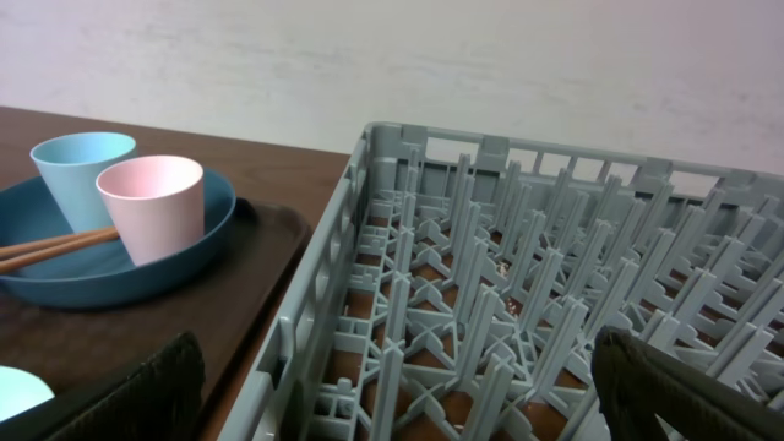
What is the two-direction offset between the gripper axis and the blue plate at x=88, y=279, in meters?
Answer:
Move the gripper 0.205 meters left and 0.078 meters down.
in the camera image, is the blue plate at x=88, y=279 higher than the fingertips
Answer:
Yes.
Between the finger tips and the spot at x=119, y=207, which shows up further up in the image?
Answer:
The spot at x=119, y=207 is further up in the image.
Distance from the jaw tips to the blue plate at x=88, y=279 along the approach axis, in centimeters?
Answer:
Estimated 15.3 centimeters.
